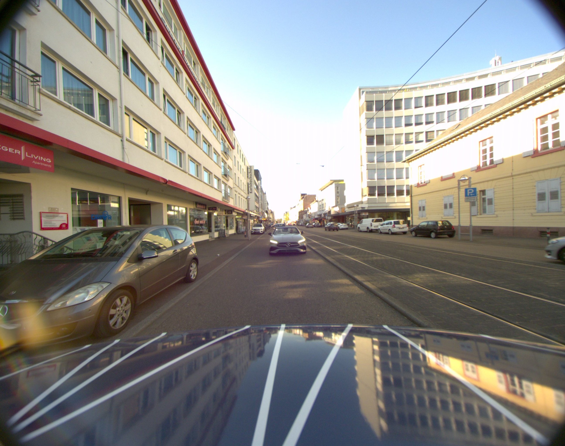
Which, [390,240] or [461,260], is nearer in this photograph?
[461,260]

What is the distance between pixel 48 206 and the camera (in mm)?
5593

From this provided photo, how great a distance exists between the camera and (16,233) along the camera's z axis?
16.9ft

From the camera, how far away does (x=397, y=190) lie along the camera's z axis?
4203cm

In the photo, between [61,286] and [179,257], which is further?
[179,257]

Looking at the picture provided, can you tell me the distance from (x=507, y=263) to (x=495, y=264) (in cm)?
48

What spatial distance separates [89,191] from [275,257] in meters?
7.56

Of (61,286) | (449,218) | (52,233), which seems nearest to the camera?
(61,286)

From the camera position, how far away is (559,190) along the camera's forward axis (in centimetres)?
1166

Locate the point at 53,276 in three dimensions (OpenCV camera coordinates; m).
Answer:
(-3.19, 0.71, 2.75)

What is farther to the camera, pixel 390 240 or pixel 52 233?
pixel 390 240

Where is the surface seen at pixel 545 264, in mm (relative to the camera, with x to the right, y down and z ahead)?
(9312, 1375, 7046)

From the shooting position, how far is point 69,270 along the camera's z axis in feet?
9.56

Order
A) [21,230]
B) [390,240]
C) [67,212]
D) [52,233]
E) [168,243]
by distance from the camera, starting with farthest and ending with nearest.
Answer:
[390,240], [67,212], [52,233], [21,230], [168,243]

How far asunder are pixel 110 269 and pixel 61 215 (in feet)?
16.5

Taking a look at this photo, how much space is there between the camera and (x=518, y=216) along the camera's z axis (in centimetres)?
1371

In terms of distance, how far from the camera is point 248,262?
871cm

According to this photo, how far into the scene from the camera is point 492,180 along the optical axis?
1525 centimetres

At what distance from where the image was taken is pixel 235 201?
30.3 metres

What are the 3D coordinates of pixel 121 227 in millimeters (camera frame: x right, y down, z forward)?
(-6730, 80, 8262)

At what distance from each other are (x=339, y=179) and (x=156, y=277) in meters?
63.2

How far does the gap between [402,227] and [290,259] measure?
56.6 feet

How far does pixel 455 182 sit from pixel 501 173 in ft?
12.6
